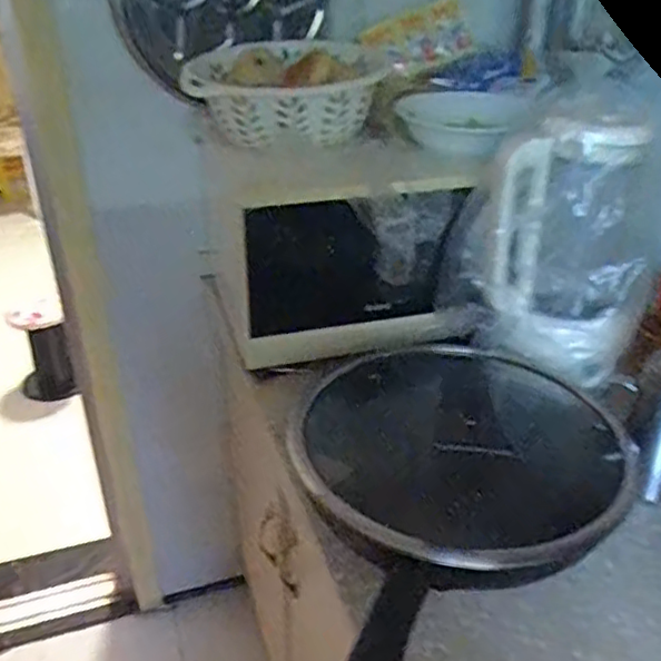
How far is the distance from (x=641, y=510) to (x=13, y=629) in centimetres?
130.8

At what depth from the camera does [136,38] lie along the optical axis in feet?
3.524

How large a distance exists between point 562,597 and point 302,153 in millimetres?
598

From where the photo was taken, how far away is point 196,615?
1.501 m

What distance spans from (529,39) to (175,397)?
1026 mm

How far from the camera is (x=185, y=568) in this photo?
1531mm

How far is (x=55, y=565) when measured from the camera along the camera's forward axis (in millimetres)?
1570

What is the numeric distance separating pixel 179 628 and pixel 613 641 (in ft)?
3.731

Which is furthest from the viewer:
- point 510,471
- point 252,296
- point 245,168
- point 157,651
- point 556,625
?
point 157,651

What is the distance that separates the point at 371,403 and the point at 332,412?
0.155 feet

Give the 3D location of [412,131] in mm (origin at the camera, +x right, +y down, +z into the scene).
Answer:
(106, -257, 900)

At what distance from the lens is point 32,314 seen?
79.16 inches

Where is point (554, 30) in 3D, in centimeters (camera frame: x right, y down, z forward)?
(31.9, -42.7, 99.1)

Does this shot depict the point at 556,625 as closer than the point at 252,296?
Yes

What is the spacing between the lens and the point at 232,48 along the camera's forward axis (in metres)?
1.054

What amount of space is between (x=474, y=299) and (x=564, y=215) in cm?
13.5

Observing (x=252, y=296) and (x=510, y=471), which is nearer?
(x=510, y=471)

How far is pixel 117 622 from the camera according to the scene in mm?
1484

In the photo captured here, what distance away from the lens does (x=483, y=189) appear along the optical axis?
2.512 ft

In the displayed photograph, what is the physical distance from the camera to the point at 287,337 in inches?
36.19

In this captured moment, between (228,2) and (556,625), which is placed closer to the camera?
(556,625)

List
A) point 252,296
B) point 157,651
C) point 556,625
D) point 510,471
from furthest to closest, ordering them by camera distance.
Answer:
point 157,651 → point 252,296 → point 510,471 → point 556,625

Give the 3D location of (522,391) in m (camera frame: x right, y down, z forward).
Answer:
(0.223, 0.070, 0.810)
